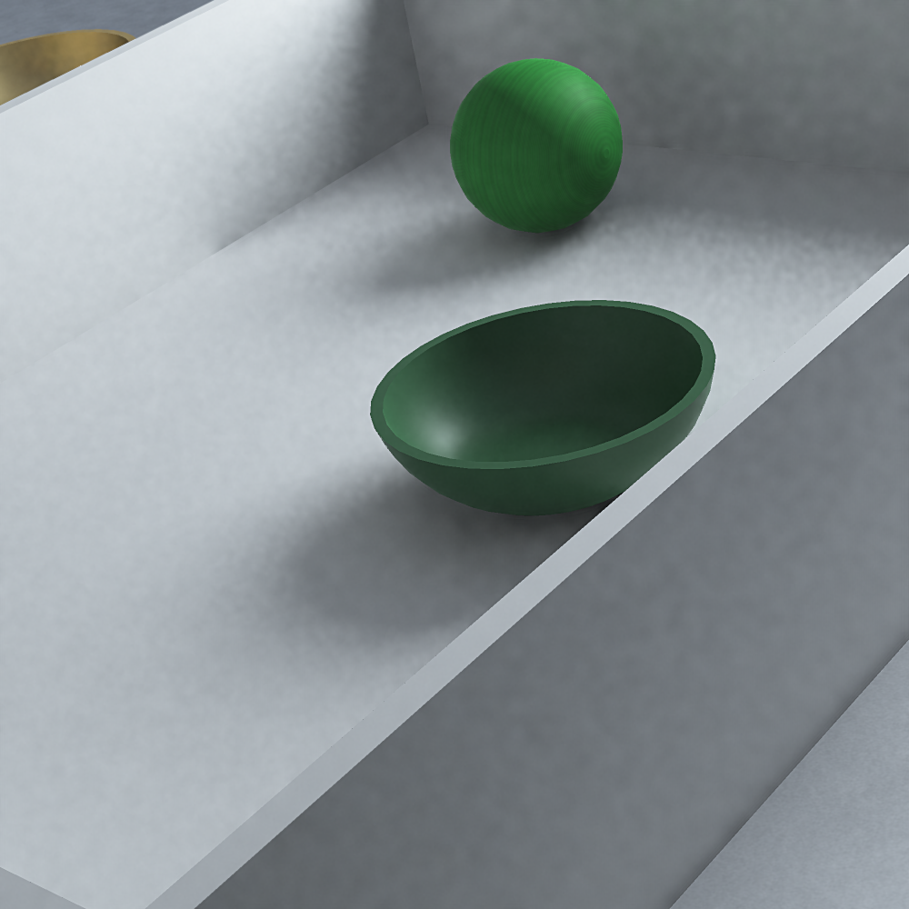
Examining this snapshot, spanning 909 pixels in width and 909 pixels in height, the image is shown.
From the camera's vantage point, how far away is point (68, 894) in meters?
0.378

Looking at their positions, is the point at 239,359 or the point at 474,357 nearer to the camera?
the point at 474,357

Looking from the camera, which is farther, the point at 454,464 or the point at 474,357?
the point at 474,357

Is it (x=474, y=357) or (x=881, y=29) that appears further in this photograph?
(x=881, y=29)

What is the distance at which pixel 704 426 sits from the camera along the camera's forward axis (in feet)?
1.111

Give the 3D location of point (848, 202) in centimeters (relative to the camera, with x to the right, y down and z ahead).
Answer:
(11.4, -7.3, 58.5)

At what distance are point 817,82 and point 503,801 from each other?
352mm

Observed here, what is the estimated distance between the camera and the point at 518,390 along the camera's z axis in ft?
1.642

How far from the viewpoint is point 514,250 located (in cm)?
60.0

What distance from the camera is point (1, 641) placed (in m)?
0.461

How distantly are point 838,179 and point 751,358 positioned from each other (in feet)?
0.367

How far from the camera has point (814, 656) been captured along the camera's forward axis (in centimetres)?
37.2

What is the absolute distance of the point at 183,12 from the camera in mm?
4269

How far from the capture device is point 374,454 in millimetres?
505

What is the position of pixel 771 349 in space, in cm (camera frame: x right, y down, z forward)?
(8.0, -2.7, 51.4)

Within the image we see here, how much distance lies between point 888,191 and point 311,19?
19.7 centimetres

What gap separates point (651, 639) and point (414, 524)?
0.493 ft
